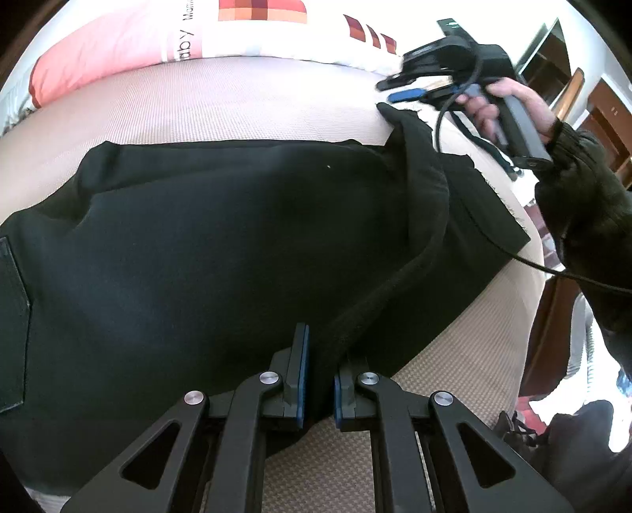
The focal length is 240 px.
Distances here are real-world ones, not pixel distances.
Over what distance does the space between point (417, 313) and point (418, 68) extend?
0.245 m

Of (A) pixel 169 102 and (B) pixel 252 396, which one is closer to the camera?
(B) pixel 252 396

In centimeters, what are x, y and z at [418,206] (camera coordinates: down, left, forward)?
(-4.9, -8.5, 18.6)

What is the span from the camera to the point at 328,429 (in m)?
0.112

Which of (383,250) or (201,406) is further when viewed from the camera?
(383,250)

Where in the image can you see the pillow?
(130, 43)

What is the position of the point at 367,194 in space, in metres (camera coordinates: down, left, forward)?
(-0.060, -0.044, 0.196)

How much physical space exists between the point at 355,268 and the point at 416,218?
2.88 inches

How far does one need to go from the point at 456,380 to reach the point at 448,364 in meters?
0.015

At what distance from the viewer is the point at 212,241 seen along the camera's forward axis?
13.5 cm

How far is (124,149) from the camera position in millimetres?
139

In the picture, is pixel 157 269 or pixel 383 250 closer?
pixel 157 269

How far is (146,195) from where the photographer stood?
13.4 centimetres

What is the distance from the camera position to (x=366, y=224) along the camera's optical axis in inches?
7.07

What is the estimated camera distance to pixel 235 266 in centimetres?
13.4

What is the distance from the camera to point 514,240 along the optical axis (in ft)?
0.869

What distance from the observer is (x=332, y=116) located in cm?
27.6

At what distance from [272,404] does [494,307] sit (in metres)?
0.233
